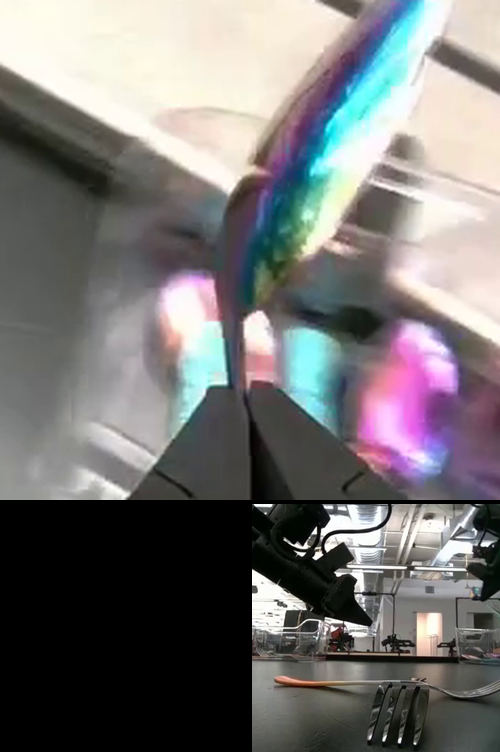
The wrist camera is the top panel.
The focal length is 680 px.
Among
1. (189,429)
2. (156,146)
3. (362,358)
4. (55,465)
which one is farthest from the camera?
(156,146)

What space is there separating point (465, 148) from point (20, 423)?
1477 millimetres

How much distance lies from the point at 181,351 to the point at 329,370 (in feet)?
0.20

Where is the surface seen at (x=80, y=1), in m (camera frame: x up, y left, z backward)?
(0.538, 0.370, -1.478)

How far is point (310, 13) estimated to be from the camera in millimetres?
1652

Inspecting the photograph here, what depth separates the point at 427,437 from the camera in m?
0.28

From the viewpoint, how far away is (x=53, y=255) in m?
0.30

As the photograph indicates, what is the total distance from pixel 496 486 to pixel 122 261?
7.21 inches

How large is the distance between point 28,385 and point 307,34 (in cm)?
146.7

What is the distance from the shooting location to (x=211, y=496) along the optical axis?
6.8 centimetres

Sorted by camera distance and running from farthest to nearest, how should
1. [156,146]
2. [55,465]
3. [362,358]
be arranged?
[156,146], [362,358], [55,465]

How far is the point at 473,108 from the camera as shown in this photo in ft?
5.46

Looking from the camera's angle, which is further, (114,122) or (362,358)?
(114,122)

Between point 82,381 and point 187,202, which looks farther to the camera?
point 187,202

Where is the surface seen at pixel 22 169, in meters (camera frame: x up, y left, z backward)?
(0.039, 0.109, -0.319)

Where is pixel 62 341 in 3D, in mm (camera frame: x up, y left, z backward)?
(-39, 81, -282)

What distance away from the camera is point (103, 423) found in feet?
0.89

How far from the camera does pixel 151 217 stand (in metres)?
0.32

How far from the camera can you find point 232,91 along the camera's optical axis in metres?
1.46

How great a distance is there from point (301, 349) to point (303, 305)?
2.1 cm

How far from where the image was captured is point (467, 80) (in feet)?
5.59

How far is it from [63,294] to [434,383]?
6.39 inches

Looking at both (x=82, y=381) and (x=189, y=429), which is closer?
(x=189, y=429)
